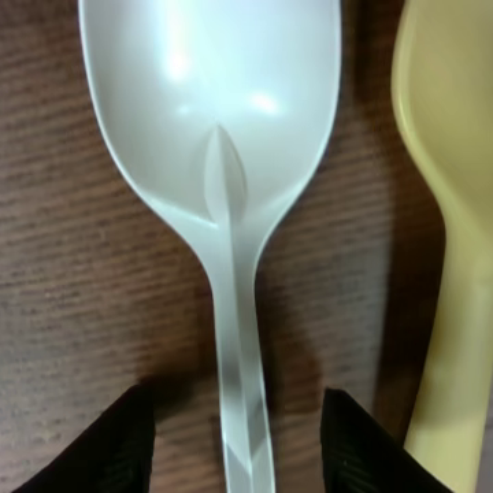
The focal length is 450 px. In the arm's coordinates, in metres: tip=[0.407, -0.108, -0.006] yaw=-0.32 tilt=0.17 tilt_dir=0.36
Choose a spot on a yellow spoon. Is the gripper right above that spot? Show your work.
Yellow spoon: at (492, 56)
Going straight down, the gripper lands at: (235, 405)
Offset right in the picture ≈ 0.040 m
Offset up in the picture ≈ 0.069 m
Picture right, in the arm's axes = (cos(yaw), sin(yaw)) = (cos(-0.32), sin(-0.32)) = (0.949, -0.315)
Picture up, in the arm's axes = (-sin(yaw), cos(yaw)) = (0.315, 0.949)
Move = offset right × picture right + offset up × picture up = 0.040 × (0.949, -0.315) + 0.069 × (0.315, 0.949) = (0.060, 0.053) m
New position = tip + move = (0.407, -0.108) + (0.060, 0.053) = (0.467, -0.055) m
Length of the move = √(0.060² + 0.053²) = 0.080 m
Lined up (within 0.02 m)? 0.080 ≥ 0.02, so no
